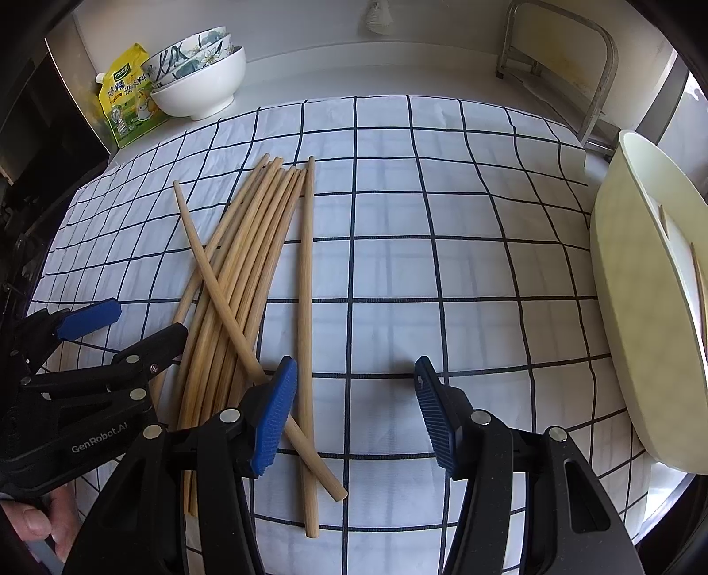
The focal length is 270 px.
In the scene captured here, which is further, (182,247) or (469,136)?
(469,136)

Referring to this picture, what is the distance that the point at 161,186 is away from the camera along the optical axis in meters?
0.200

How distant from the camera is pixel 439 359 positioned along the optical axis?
12.5cm

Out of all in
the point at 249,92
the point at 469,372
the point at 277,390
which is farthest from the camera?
the point at 249,92

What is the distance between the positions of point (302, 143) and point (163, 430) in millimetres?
220

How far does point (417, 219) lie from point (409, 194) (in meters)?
0.022

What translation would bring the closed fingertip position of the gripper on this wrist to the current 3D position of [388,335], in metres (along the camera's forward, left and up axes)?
(0.003, -0.015, 0.020)

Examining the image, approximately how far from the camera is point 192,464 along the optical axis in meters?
0.060

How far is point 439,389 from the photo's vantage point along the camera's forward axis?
0.091m

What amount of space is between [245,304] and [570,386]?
0.607 ft

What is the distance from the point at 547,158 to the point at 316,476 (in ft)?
0.950

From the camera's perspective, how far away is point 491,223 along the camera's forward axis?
154mm

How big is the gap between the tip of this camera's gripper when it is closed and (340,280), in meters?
0.051

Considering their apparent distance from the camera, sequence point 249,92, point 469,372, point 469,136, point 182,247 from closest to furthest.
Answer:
point 469,372, point 182,247, point 469,136, point 249,92

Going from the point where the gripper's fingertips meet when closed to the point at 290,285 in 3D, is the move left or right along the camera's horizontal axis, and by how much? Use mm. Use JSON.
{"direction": "left", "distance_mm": 37}

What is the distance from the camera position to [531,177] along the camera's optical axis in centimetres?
17.2

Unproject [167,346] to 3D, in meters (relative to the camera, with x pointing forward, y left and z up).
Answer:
(0.114, 0.096, -0.023)

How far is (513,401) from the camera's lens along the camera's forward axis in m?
0.112

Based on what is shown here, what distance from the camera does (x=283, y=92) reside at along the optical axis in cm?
26.4

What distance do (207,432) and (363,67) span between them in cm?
43.8

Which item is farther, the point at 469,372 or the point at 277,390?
the point at 469,372

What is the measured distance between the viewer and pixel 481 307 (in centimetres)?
13.4

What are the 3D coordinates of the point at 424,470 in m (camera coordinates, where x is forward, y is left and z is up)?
(0.105, -0.032, -0.077)

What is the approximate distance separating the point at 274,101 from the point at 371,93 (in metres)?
0.118

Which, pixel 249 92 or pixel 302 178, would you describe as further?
pixel 249 92

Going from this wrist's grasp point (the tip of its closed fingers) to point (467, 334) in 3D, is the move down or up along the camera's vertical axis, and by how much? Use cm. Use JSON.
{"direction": "up", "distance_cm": 2.0}

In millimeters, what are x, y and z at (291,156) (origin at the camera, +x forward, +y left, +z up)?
(193, 51, 117)
